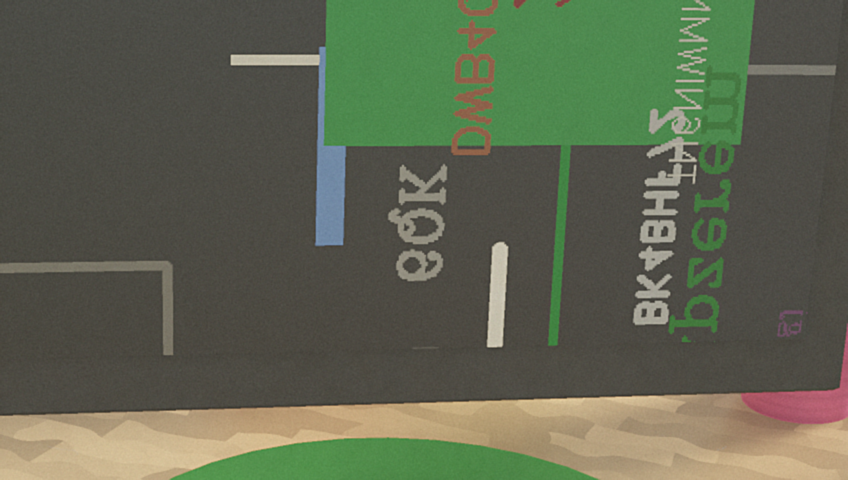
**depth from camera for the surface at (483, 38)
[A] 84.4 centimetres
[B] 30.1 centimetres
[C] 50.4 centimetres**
B

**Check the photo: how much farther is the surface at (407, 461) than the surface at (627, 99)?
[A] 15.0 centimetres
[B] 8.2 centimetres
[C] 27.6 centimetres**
C

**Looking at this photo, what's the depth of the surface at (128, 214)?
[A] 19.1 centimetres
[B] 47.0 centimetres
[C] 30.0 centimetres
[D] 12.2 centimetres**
C

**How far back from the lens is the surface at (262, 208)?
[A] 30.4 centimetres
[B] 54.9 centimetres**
A

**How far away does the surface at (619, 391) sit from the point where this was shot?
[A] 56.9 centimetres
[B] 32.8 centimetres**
B

